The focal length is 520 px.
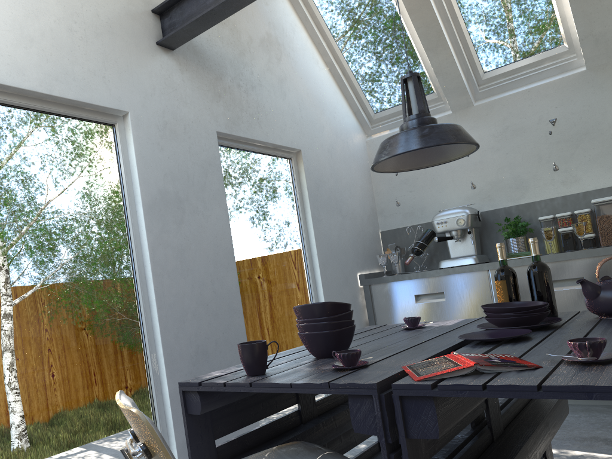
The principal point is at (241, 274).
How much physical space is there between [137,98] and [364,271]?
102 inches

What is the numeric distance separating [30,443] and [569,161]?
4125 mm

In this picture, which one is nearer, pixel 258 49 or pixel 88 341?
pixel 88 341

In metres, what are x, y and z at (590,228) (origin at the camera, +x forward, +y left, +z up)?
(3.78, -2.53, 0.33)

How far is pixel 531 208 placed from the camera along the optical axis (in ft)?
13.6

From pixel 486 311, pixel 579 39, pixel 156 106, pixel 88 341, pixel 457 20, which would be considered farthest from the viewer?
pixel 457 20

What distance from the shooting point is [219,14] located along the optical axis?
282 centimetres

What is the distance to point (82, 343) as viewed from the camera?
8.28 feet

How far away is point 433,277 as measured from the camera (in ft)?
13.5

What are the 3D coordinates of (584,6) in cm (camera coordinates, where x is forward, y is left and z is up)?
(355, -234, 181)

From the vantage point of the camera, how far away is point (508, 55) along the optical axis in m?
4.12

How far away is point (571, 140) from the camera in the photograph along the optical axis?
3.93 metres

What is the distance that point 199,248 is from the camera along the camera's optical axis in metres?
3.10

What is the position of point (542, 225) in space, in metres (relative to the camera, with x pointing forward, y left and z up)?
(3.97, -2.29, 0.37)

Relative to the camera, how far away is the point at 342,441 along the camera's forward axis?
260 centimetres

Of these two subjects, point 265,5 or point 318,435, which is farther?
point 265,5

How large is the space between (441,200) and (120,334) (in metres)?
3.19

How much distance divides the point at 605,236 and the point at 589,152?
0.65 metres

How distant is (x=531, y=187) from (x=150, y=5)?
10.3 feet

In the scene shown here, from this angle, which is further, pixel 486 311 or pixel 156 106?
pixel 156 106

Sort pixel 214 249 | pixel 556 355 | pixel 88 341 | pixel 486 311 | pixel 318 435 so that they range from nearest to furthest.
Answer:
1. pixel 556 355
2. pixel 486 311
3. pixel 318 435
4. pixel 88 341
5. pixel 214 249

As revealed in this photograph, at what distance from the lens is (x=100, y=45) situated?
2.74 m

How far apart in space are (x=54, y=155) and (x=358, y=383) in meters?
1.89
